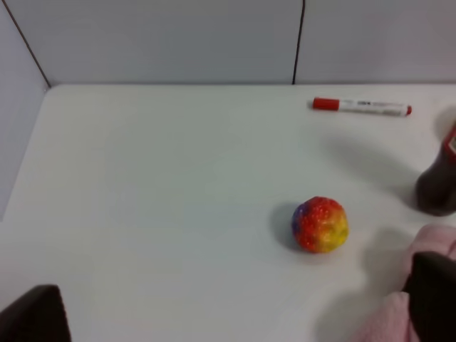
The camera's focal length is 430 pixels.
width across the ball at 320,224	6.3 cm
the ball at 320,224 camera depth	48.3 cm
